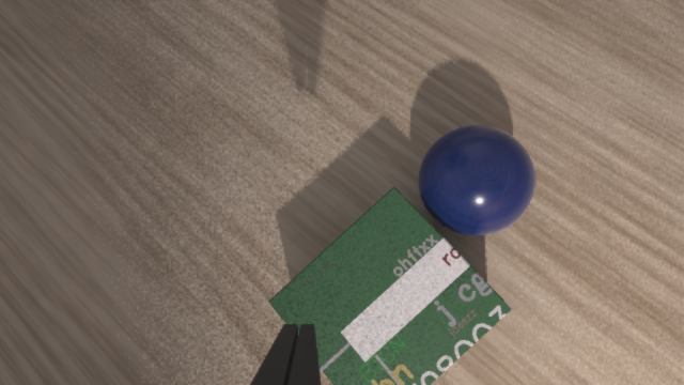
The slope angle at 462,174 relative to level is 23 deg.
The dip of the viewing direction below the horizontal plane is 77 deg.
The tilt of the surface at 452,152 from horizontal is 36 deg.
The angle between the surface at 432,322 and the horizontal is 0 deg.
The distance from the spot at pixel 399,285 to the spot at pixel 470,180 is 5.8cm.
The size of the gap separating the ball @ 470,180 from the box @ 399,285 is 0.5cm.
